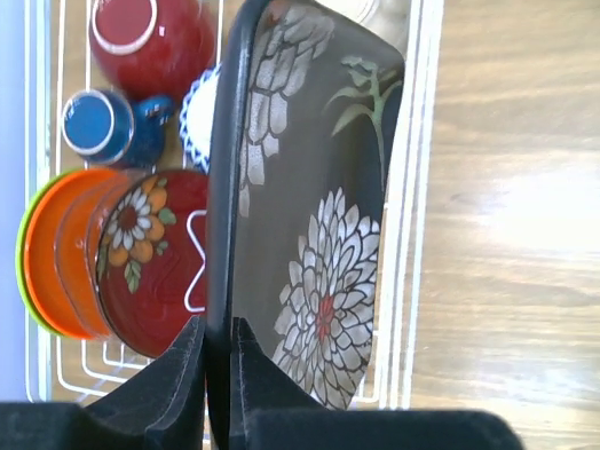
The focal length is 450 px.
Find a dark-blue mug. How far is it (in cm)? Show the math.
Position in the image: (113, 132)
Edges: (62, 122), (164, 135)
Size in the image = √((164 - 62)² + (135 - 122)²) = 103 px
Real size ≈ 8.9 cm
Depth = focal length × real size / size in the image = 450 × 8.9 / 103 = 38.9 cm
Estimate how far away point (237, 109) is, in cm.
11.2
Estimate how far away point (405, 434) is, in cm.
3.2
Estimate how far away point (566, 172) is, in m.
0.36
